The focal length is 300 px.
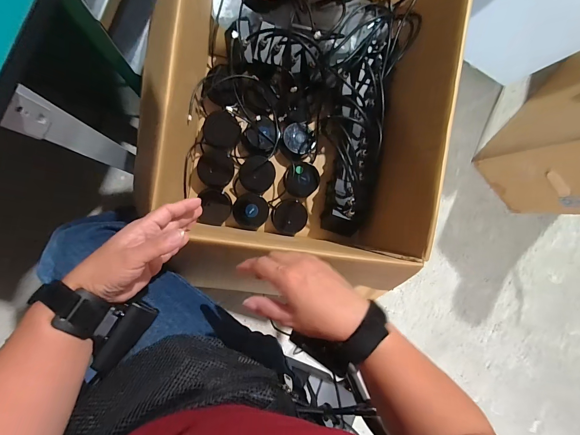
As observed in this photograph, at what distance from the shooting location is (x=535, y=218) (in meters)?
1.151

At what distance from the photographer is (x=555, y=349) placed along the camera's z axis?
1.176m

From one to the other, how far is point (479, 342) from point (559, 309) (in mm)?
349

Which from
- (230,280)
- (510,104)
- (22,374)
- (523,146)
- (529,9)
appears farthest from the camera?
(510,104)

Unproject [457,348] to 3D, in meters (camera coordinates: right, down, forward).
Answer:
(0.617, 0.482, 1.122)

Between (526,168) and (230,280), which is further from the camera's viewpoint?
(526,168)

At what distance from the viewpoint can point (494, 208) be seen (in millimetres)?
1109

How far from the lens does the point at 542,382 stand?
1.172 metres

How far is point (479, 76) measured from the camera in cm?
108.6

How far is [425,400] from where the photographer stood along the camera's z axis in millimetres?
282

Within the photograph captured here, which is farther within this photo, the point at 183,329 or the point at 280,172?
the point at 280,172

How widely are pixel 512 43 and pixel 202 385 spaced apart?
118.8cm

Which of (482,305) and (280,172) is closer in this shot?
(280,172)

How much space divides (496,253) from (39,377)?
4.285ft

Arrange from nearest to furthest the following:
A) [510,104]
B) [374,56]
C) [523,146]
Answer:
[374,56], [523,146], [510,104]

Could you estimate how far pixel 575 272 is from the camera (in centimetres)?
118.3

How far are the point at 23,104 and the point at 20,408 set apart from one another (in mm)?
258

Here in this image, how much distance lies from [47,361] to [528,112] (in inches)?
54.62

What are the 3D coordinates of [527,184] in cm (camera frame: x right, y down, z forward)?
(75.3, -10.6, 96.3)

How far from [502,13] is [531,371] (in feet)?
4.102

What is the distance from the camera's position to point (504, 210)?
1110 millimetres

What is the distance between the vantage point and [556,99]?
1.000m

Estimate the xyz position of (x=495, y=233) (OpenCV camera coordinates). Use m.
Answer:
(0.752, 0.058, 1.115)
